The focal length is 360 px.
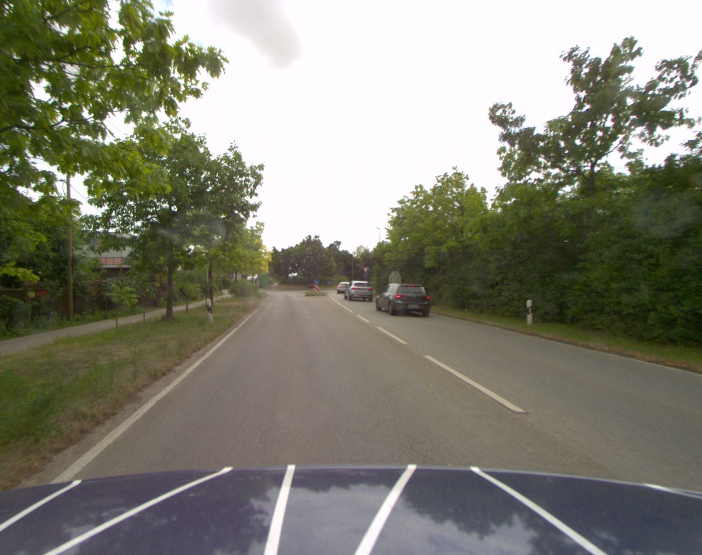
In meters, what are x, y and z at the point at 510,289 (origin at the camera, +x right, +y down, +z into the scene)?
(6.25, 0.51, 15.84)

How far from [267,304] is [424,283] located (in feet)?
37.9

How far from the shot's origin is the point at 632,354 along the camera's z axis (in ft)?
33.6

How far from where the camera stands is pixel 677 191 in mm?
10927

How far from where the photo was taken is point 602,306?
11.7 m

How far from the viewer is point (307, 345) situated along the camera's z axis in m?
9.01

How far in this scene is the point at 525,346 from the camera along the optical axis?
1063 cm

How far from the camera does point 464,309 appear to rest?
20301 millimetres

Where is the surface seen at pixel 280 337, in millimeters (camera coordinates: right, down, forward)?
(-2169, 1776, 10241)

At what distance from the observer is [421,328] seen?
13448mm

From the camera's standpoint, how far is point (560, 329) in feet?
45.9

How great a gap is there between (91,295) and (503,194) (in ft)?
58.2

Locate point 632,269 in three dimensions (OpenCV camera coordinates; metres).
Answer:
(7.17, -0.19, 10.79)

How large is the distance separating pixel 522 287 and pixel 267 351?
1107 centimetres

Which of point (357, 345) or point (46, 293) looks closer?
point (357, 345)

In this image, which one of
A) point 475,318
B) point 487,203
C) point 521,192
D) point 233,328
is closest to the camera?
point 233,328

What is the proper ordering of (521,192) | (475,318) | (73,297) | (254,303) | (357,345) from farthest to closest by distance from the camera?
1. (254,303)
2. (475,318)
3. (73,297)
4. (521,192)
5. (357,345)

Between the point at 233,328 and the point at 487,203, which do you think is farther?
the point at 487,203

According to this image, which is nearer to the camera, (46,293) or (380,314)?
(46,293)

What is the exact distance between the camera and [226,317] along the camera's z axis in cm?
1504

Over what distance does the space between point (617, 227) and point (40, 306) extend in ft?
64.0

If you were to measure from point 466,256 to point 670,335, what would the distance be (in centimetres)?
1255

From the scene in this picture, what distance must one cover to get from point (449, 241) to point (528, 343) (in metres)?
14.4
